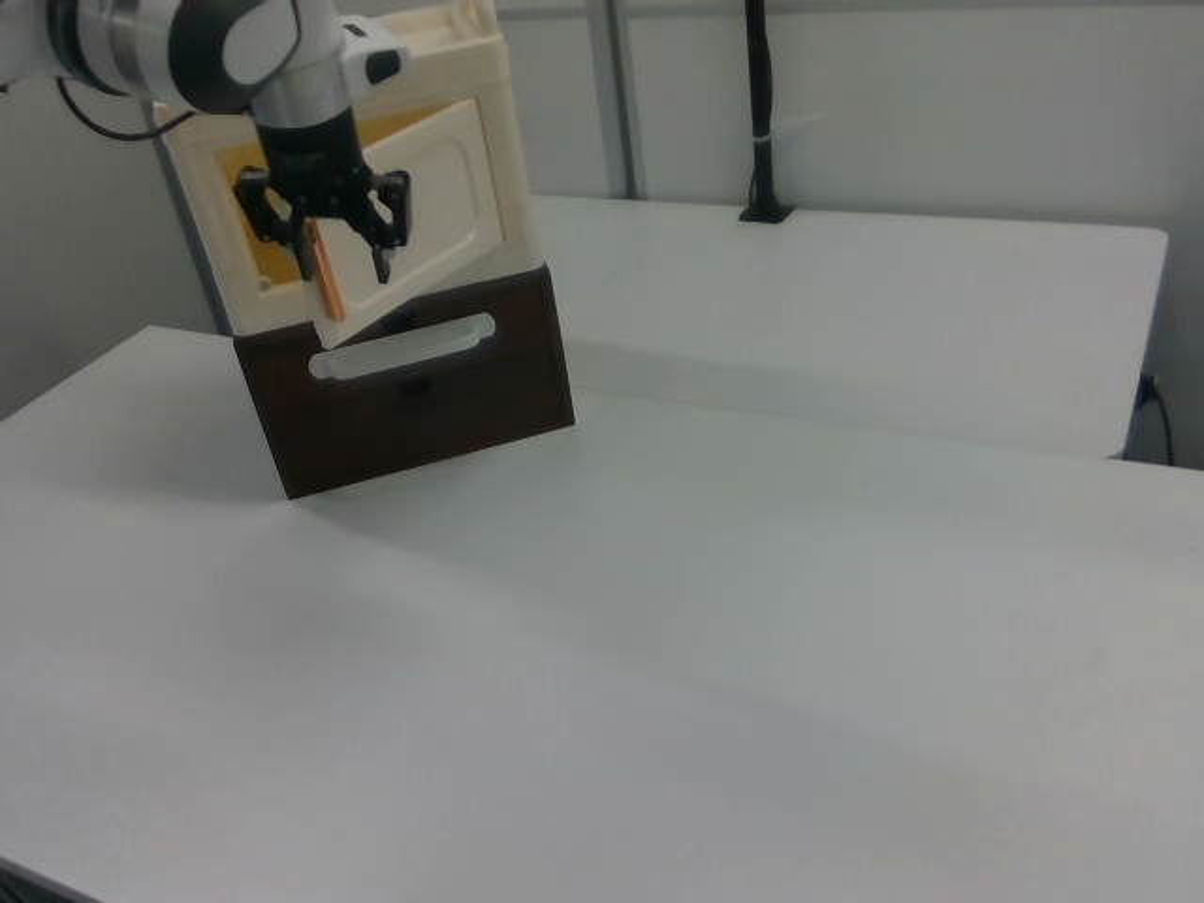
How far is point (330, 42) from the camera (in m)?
0.820
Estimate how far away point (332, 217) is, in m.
0.949
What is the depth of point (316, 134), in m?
0.862
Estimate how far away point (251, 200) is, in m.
0.939
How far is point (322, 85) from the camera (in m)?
0.831
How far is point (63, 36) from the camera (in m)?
0.729
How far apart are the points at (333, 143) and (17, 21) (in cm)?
22.9
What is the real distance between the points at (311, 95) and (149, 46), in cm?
14.3
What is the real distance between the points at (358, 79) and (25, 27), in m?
0.227
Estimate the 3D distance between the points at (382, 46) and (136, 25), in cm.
20.5
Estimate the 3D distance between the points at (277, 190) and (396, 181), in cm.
9.8
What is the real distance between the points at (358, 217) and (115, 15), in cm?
26.5
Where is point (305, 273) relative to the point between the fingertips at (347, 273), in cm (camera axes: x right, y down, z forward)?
-3.4, 0.2, -1.1
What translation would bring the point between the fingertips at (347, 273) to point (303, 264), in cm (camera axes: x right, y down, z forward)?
-3.3, -0.5, -2.0
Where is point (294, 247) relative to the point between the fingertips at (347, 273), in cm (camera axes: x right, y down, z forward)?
-3.7, -1.7, -3.5
